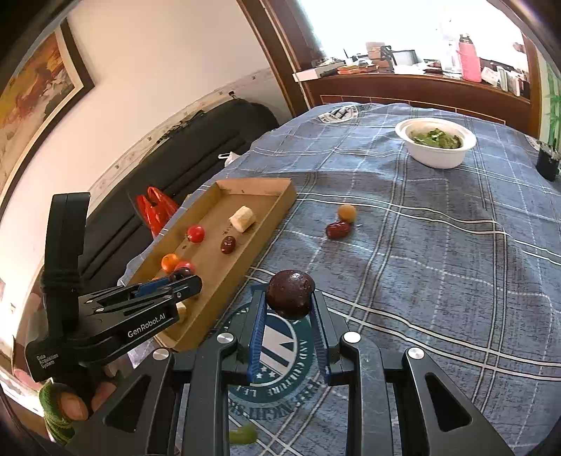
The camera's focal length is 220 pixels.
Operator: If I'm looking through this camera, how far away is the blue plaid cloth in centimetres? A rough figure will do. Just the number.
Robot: 19
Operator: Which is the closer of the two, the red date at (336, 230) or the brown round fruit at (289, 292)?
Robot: brown round fruit
